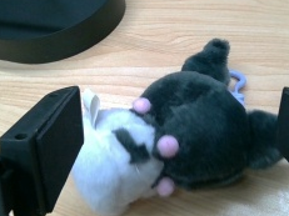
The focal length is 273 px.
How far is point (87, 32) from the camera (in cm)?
25.2
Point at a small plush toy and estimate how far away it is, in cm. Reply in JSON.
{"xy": [173, 136], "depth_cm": 13.9}
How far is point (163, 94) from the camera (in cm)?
15.7
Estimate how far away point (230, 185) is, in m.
0.161
